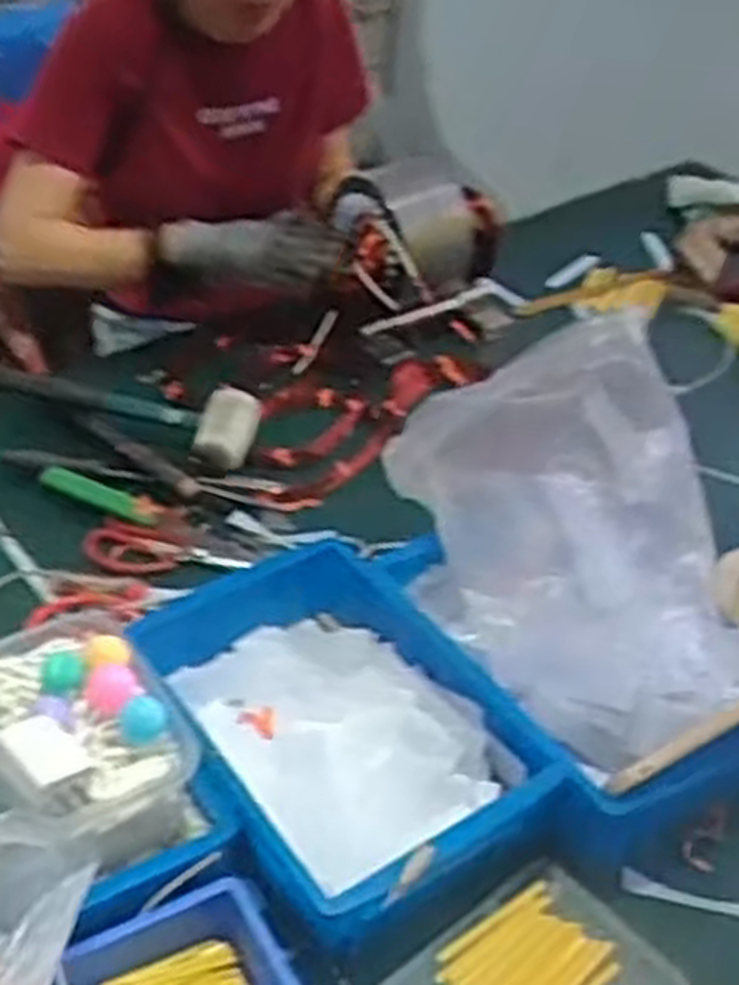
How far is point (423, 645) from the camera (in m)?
0.791
